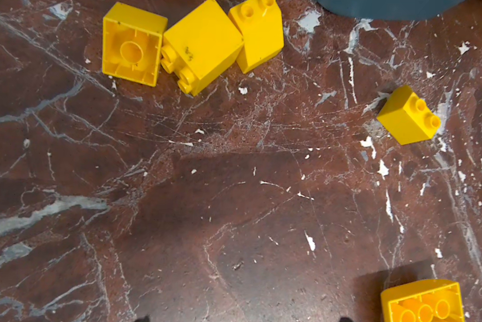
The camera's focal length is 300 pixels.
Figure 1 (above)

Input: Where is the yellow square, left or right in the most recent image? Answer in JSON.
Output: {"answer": "left"}
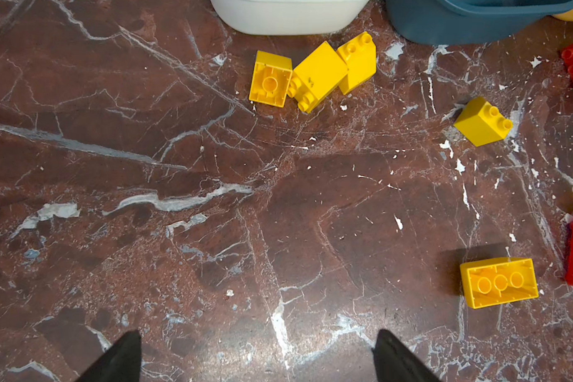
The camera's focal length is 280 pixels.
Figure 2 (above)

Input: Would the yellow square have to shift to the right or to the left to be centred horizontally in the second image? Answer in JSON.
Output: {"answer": "left"}
